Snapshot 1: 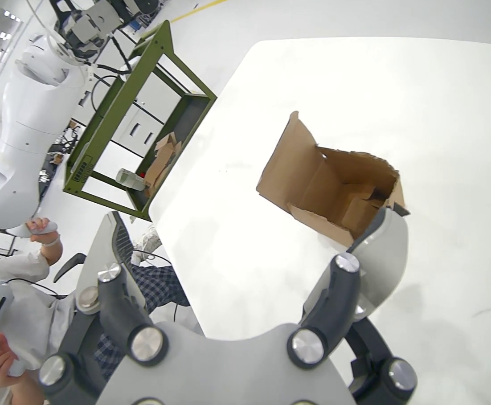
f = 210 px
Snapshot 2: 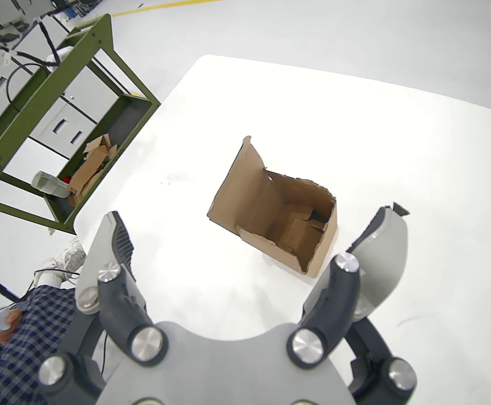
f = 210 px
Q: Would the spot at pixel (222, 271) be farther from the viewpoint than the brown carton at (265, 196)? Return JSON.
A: {"estimate": true}
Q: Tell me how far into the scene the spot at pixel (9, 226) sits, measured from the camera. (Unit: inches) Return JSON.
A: {"estimate_in": 70.9}
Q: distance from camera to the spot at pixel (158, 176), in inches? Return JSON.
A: {"estimate_in": 18.5}
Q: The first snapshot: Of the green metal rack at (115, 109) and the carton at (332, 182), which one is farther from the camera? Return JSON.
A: {"estimate": "green metal rack"}
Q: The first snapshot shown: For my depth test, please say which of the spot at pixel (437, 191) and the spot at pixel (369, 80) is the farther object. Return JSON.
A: {"estimate": "spot at pixel (369, 80)"}
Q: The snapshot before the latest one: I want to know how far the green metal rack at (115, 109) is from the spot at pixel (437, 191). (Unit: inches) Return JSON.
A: {"estimate_in": 34.8}
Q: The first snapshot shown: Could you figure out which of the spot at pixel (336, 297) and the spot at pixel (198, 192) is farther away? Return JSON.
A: {"estimate": "spot at pixel (198, 192)"}
